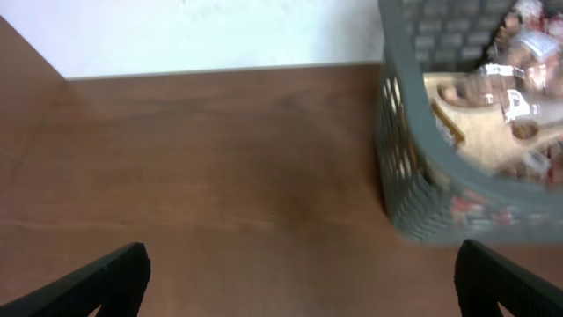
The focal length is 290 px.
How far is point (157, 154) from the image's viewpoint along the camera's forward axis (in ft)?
1.754

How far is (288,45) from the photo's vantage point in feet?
1.884

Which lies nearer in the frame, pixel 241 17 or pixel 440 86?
pixel 440 86

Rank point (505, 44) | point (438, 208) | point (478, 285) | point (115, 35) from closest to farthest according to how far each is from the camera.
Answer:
1. point (478, 285)
2. point (438, 208)
3. point (505, 44)
4. point (115, 35)

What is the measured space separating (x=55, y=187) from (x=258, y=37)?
1.542ft

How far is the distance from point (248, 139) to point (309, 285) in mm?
271

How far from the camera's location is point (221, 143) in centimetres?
53.4

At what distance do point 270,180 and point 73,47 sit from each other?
19.97 inches

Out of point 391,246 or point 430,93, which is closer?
point 430,93

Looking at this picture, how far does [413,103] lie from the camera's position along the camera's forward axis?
19.6cm

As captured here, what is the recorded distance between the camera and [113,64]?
62.7cm

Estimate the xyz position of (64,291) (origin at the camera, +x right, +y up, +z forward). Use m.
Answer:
(-0.049, -0.030, 0.063)

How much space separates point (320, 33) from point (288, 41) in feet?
0.211

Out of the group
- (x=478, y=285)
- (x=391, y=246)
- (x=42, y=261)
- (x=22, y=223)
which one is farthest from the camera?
(x=22, y=223)

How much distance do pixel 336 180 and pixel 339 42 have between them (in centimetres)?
28.1

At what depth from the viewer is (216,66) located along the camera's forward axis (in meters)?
0.627

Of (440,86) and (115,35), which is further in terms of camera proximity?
(115,35)

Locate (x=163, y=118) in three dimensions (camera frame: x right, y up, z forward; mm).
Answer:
(-243, 82, 577)

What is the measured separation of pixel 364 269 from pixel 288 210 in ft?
0.464

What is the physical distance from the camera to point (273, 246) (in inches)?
16.96

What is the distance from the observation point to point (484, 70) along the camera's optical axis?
33.3 centimetres

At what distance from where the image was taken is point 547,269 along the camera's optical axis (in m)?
0.382

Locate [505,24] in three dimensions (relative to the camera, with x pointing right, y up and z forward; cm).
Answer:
(27.9, 16.9, 35.5)
